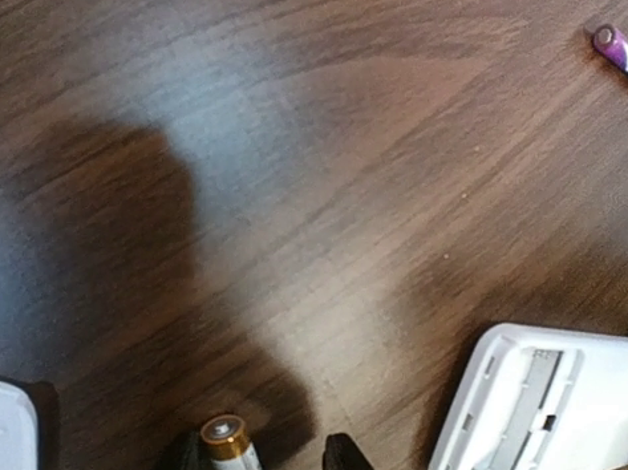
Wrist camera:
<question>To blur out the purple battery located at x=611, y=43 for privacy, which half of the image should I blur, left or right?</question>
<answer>right</answer>
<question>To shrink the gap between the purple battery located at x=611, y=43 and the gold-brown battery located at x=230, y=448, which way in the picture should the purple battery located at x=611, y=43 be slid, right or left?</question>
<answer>left</answer>
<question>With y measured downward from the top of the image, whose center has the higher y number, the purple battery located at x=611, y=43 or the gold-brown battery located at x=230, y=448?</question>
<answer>the gold-brown battery</answer>
